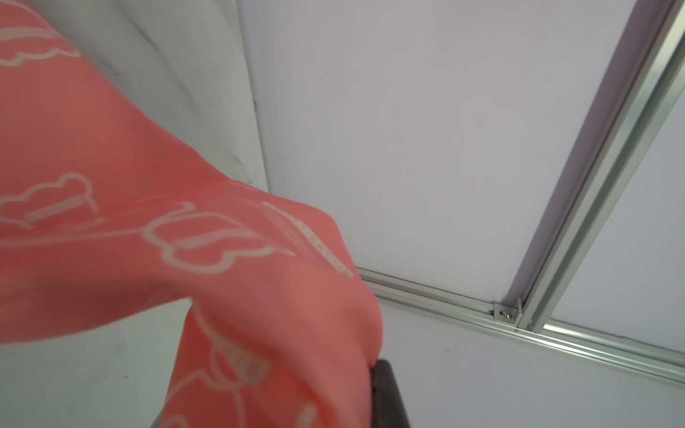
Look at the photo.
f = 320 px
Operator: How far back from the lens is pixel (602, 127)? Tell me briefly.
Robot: About 298 mm from the camera.
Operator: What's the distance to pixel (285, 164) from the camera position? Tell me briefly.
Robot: It's about 481 mm away.
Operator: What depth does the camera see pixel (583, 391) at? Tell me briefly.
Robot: Close to 421 mm.
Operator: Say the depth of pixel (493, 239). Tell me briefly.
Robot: It's about 422 mm away.
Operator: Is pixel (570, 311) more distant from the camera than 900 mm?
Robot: No.
